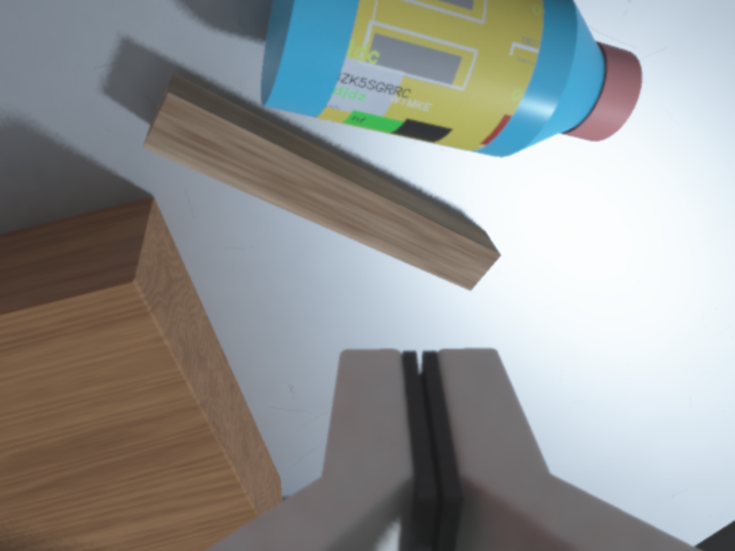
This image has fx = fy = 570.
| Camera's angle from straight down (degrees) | 39 |
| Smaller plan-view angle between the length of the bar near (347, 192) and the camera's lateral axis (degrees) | 33 |
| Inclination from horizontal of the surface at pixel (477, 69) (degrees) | 6 |
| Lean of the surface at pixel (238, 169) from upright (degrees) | 90 |
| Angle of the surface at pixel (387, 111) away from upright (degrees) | 57 |
